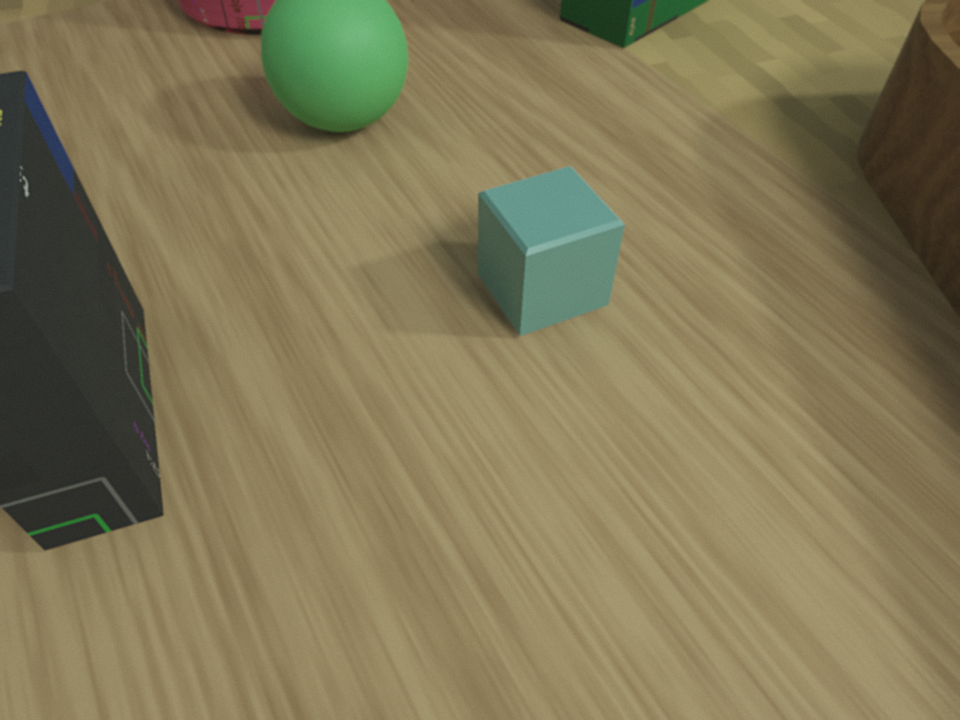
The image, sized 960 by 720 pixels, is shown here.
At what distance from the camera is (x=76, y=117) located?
0.31m

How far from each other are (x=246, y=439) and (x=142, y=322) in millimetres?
57

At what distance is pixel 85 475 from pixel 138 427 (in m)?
0.02

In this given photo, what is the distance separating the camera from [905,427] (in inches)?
8.32

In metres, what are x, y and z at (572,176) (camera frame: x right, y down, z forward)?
(0.029, -0.057, 0.227)

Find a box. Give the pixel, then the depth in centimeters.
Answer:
(66, 347), 14.9 centimeters

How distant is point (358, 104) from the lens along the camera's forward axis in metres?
0.28

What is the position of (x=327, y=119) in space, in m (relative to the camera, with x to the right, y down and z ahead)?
(-0.058, -0.092, 0.282)

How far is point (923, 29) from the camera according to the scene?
252mm

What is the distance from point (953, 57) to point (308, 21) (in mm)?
216

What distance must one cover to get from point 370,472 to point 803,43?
12.05 inches

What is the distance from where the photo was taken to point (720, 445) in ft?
0.68

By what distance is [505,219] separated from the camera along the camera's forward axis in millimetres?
214

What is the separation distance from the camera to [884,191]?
27.5 cm

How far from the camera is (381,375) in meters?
0.22

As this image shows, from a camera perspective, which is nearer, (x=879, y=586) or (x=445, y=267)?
(x=879, y=586)

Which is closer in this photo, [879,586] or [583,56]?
[879,586]

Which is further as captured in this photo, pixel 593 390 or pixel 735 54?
pixel 735 54
